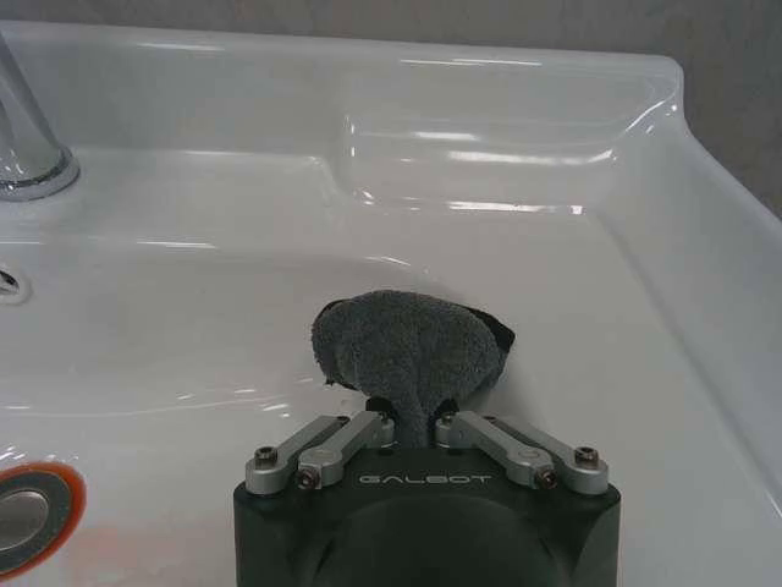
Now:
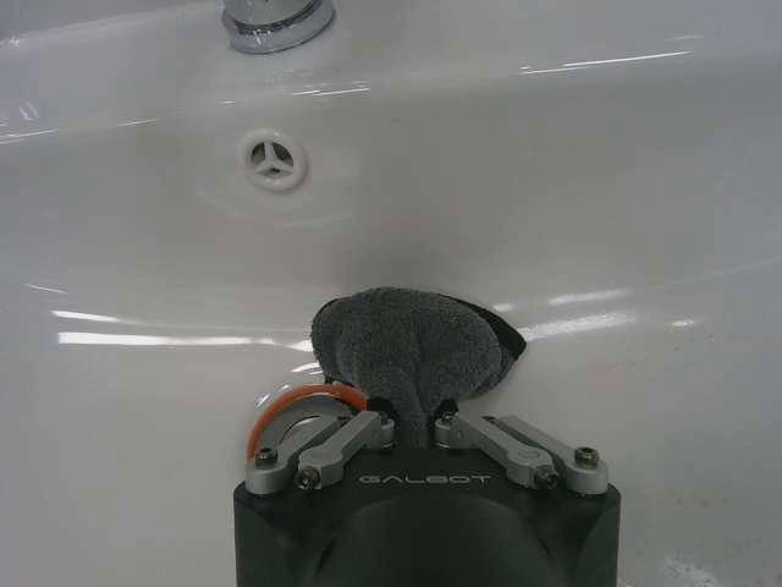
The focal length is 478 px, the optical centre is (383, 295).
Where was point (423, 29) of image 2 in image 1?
[139, 203]
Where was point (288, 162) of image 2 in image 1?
[15, 285]
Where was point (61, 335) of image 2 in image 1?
out of view
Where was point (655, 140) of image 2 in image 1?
[278, 299]
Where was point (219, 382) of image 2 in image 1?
out of view
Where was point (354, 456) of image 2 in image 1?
on the gripper
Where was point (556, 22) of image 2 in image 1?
[228, 214]
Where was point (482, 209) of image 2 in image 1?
[172, 331]
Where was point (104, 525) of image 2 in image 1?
out of view
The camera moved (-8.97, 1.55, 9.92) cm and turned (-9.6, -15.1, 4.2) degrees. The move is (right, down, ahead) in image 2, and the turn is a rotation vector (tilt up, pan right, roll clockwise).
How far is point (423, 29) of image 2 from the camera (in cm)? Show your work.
Same point in image 1: (139, 203)
Lens distortion: small
With the camera's turn undone = (139, 203) rotated by (9.6, 15.1, -4.2) degrees = (267, 142)
Disparity in x = 267 − 423 = -156 px
Pixels from centre = 267 − 383 = -116 px
Depth = (focal length × move right − pixels from centre × move ahead) ÷ disparity = (478 × (-8.97) − (-116) × 9.92) ÷ (-156) = (-4287.66 − (-1150.72)) ÷ (-156) = -3136.94 ÷ (-156) = 20.1 cm
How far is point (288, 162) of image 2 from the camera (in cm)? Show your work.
Same point in image 1: (15, 285)
Lens distortion: small
With the camera's turn undone = (15, 285) rotated by (9.6, 15.1, -4.2) degrees = (180, 230)
Disparity in x = 180 − 288 = -108 px
Pixels from centre = 180 − 383 = -203 px
Depth = (focal length × move right − pixels from centre × move ahead) ÷ disparity = (478 × (-8.97) − (-203) × 9.92) ÷ (-108) = (-4287.66 − (-2013.76)) ÷ (-108) = -2273.9 ÷ (-108) = 21.1 cm
